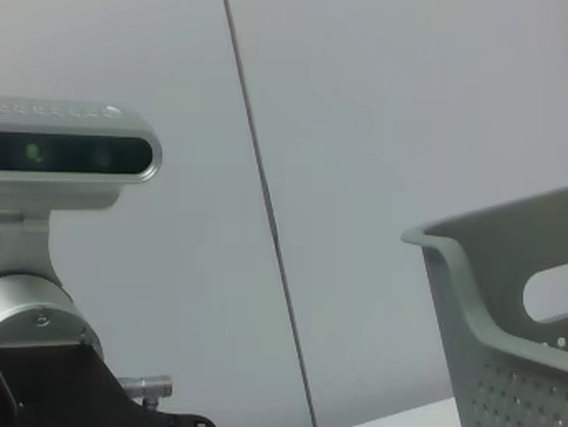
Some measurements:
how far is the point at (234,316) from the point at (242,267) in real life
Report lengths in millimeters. ~43 millimeters.
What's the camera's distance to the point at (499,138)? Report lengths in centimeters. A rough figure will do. ~90 centimeters.
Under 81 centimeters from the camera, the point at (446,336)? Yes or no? Yes.
